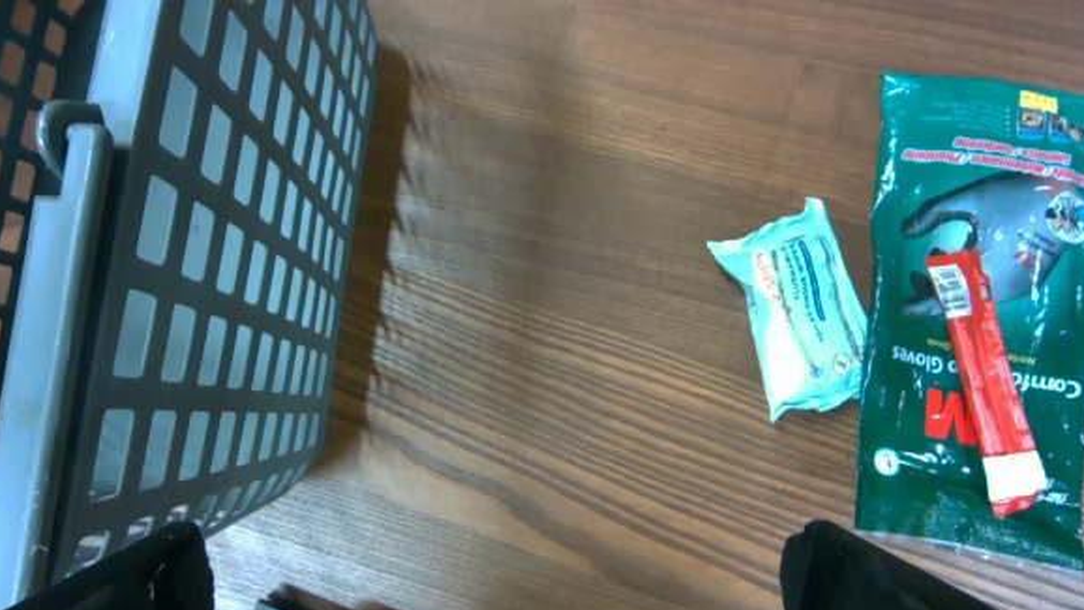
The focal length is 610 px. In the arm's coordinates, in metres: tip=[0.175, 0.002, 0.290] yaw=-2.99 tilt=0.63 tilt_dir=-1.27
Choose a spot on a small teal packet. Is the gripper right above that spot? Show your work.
Small teal packet: at (786, 265)
Where the gripper would land: (553, 468)
Gap right in the picture ≈ 0.141 m
Gap up in the picture ≈ 0.121 m
Picture right, in the arm's axes = (cos(yaw), sin(yaw)) = (cos(-2.99), sin(-2.99)) = (-0.989, -0.151)
Picture up, in the arm's axes = (-sin(yaw), cos(yaw)) = (0.151, -0.989)
Move = gap right × picture right + gap up × picture up = 0.141 × (-0.989, -0.151) + 0.121 × (0.151, -0.989) = (-0.121, -0.141) m
New position = tip + move = (0.175, 0.002) + (-0.121, -0.141) = (0.054, -0.139) m
Length of the move = √((-0.121)² + (-0.141)²) = 0.186 m
Lined up (within 0.02 m)? 0.186 ≥ 0.02, so no
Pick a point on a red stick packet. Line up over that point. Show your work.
Red stick packet: at (1015, 472)
Where the gripper would land: (553, 468)
Gap right in the picture ≈ 0.264 m
Gap up in the picture ≈ 0.001 m
Picture right, in the arm's axes = (cos(yaw), sin(yaw)) = (cos(-2.99), sin(-2.99)) = (-0.989, -0.151)
Picture up, in the arm's axes = (-sin(yaw), cos(yaw)) = (0.151, -0.989)
Move = gap right × picture right + gap up × picture up = 0.264 × (-0.989, -0.151) + 0.001 × (0.151, -0.989) = (-0.261, -0.041) m
New position = tip + move = (0.175, 0.002) + (-0.261, -0.041) = (-0.086, -0.039) m
Length of the move = √((-0.261)² + (-0.041)²) = 0.264 m
Lined up already (within 0.02 m)? 0.264 ≥ 0.02, so no
